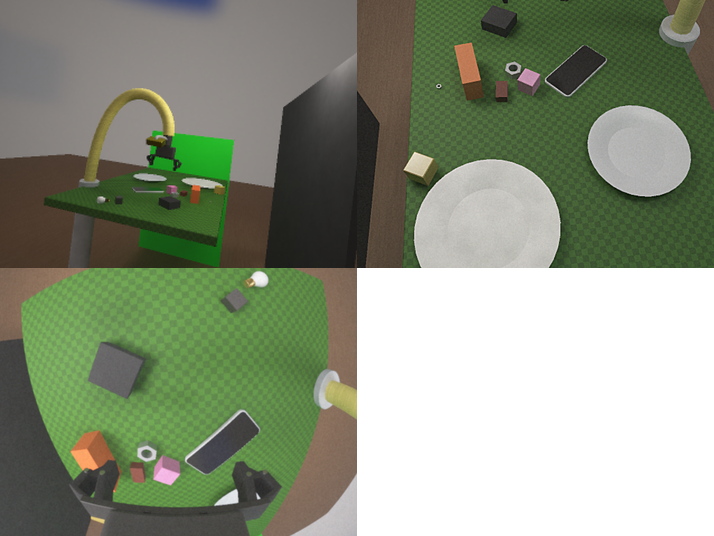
What's the distance from my viewpoint to the nut @ (146, 454) (cm)? Roughly is fine.
Answer:
28 cm
Estimate the distance between the camera and the block @ (138, 472). (Unit: cm) Roughly is fine.
Answer:
28 cm
How much further from the lens than the bulb @ (257, 280) is the phone @ (223, 443) (cm)? Roughly is fine.
Answer:
11 cm
Is point (99, 270) more distant from the camera than 8 cm? Return a boolean.
Answer:
true
i need the depth for the box @ (116, 369)
(Unit: cm) Roughly is fine.
Answer:
20 cm
What is the depth value of point (258, 497) (cm)? Roughly is fine.
Answer:
37 cm
How far are the box @ (116, 369) and the nut @ (146, 454) from each other (cm)? Roughly is fine.
Answer:
16 cm
Roughly how far is the bulb @ (257, 280) from the phone @ (223, 443) in the actual scene (cm)? Roughly is fine.
Answer:
28 cm
